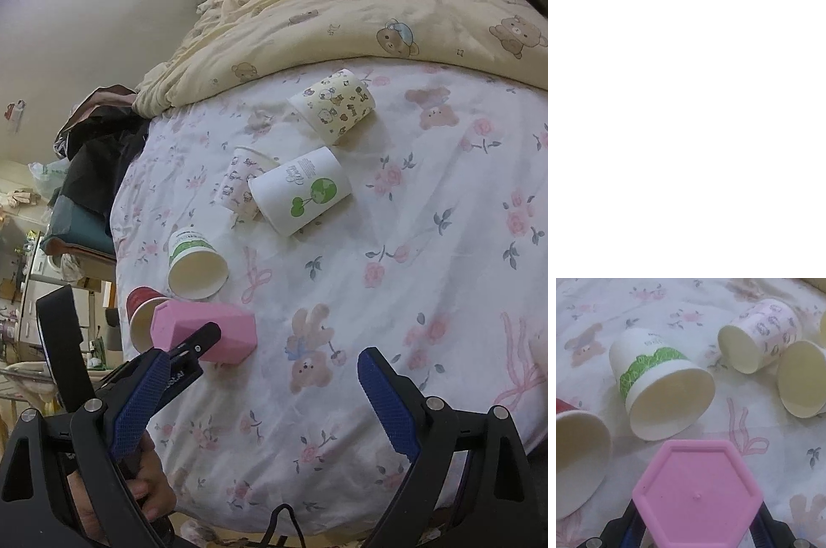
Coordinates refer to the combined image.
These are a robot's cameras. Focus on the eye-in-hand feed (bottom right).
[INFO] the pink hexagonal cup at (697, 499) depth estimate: 0.079 m
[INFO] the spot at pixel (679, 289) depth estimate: 0.294 m
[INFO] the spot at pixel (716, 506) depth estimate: 0.077 m
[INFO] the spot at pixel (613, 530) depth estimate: 0.079 m
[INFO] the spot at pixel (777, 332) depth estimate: 0.184 m
